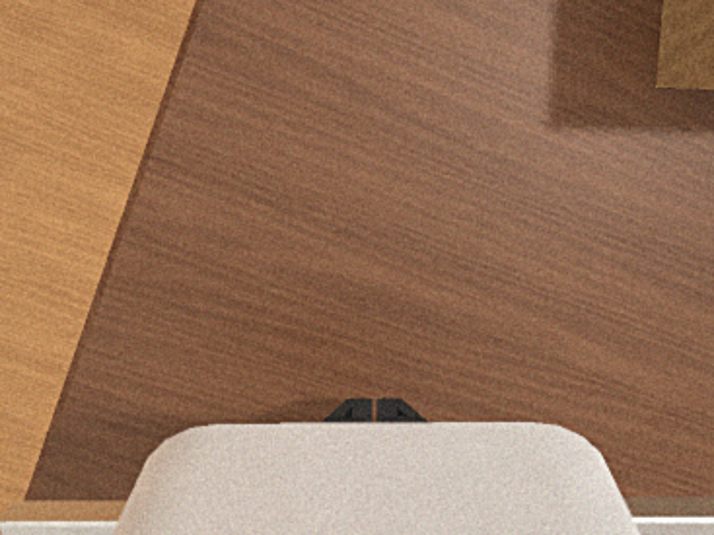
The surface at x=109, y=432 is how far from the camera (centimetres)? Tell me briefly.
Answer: The surface at x=109, y=432 sits 17.5 centimeters from the camera.
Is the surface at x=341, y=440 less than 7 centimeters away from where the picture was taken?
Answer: No
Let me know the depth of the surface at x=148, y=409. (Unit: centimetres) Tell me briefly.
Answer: Looking through the camera, the surface at x=148, y=409 is about 17.5 centimeters away.
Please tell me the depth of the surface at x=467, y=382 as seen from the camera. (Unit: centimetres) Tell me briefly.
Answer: The camera sees the surface at x=467, y=382 at a depth of 18.3 centimeters.
